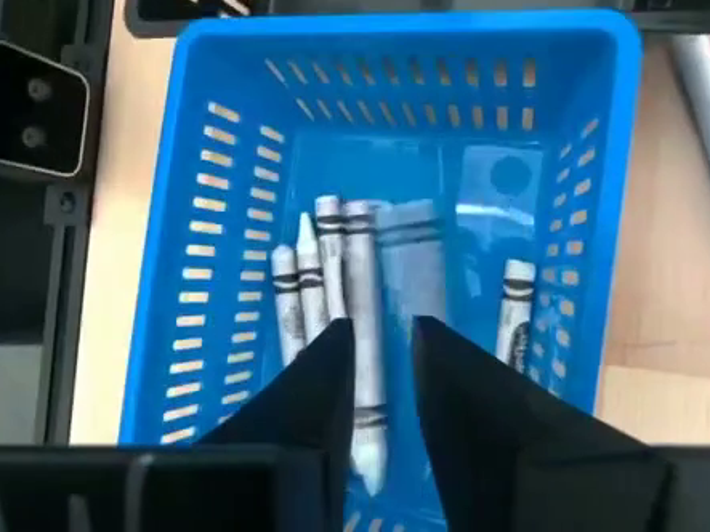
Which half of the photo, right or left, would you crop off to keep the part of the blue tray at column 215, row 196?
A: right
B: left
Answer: A
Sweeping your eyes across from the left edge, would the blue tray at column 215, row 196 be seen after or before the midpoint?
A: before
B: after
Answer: A
